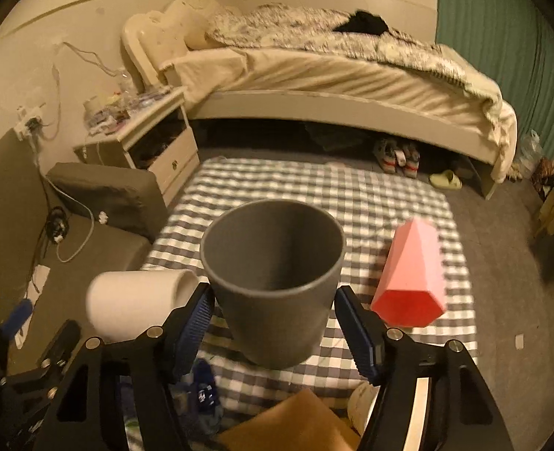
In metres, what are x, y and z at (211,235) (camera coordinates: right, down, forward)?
(-0.033, 0.005, 0.110)

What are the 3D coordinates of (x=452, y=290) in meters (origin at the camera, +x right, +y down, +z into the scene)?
(0.201, 0.074, 0.195)

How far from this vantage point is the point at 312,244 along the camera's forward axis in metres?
0.127

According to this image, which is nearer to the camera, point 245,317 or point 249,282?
point 245,317

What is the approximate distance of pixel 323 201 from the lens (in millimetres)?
284

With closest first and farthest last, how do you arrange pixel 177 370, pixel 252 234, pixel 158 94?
pixel 177 370, pixel 252 234, pixel 158 94

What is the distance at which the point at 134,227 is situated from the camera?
1.776ft

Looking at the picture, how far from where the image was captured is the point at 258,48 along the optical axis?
2.804 ft

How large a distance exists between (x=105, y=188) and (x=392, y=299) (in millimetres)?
649

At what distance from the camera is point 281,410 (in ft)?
0.328

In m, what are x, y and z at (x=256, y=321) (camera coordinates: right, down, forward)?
(-0.009, 0.041, 0.090)

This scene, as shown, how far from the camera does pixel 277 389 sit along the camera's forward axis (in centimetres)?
15.6

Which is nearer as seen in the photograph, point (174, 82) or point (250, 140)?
point (174, 82)

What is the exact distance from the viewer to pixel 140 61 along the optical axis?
790 millimetres

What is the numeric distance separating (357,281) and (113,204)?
61.2cm

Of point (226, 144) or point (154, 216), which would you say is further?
point (226, 144)

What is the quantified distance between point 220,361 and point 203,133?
1.366 m

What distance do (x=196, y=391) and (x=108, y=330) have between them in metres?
0.091

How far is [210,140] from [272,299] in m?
1.453

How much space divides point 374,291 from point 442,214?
6.79 inches

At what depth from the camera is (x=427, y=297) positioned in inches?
5.53

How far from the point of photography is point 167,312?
5.40 inches

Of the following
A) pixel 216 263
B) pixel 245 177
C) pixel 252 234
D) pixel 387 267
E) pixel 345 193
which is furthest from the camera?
pixel 245 177
